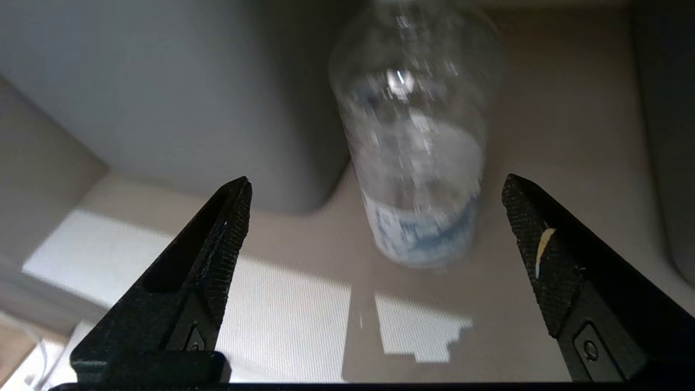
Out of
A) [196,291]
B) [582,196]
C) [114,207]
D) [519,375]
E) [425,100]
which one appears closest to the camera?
[196,291]

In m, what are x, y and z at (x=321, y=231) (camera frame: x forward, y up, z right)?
(0.266, -0.025, -0.021)

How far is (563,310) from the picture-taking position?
0.083m

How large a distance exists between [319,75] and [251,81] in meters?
0.056

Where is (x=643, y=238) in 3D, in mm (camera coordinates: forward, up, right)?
(217, -26, 185)

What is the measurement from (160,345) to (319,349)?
0.167m

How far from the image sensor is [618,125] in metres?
0.273

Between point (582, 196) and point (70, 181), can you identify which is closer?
point (582, 196)

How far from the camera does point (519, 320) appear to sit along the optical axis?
7.98 inches

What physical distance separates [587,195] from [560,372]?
0.125 meters

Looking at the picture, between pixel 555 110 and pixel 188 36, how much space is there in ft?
0.935

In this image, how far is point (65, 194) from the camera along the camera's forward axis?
1.089 ft

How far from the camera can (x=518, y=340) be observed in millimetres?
197

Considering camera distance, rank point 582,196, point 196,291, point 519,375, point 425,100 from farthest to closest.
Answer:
point 582,196 > point 519,375 > point 425,100 > point 196,291

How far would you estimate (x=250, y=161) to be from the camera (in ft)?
0.749

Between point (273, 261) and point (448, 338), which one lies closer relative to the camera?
point (448, 338)

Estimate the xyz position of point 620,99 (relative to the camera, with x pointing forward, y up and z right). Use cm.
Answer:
(28.9, 8.2, 22.8)

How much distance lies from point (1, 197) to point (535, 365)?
0.415 m

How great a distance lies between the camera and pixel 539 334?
0.196 m

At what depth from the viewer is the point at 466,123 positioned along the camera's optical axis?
157 millimetres

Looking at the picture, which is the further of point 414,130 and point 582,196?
point 582,196

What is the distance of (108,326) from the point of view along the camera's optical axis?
0.065m

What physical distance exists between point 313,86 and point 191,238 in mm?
159
